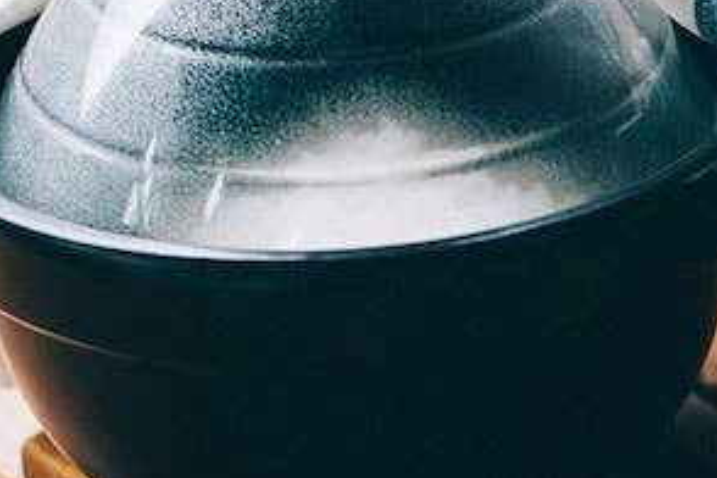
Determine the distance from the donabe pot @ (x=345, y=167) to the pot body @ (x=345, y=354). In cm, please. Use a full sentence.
In the real scene, the donabe pot @ (x=345, y=167) and the pot body @ (x=345, y=354) are separated by 5.8 cm, point to point.

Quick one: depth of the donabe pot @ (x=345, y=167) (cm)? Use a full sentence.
The donabe pot @ (x=345, y=167) is at a depth of 88.9 cm.

